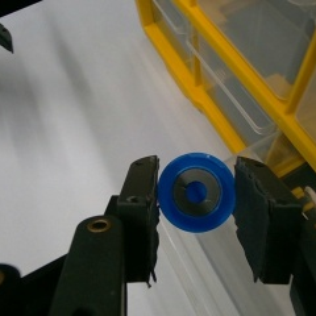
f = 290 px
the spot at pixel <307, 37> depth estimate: 13 cm
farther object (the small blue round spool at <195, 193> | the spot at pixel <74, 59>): the spot at pixel <74, 59>
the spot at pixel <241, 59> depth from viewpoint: 20 cm
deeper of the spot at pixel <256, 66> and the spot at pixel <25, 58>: the spot at pixel <25, 58>
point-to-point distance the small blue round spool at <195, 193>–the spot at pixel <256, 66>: 13 cm
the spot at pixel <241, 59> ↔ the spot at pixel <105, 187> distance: 18 cm
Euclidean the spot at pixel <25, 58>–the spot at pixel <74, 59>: 8 cm
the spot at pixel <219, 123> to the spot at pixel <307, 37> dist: 16 cm
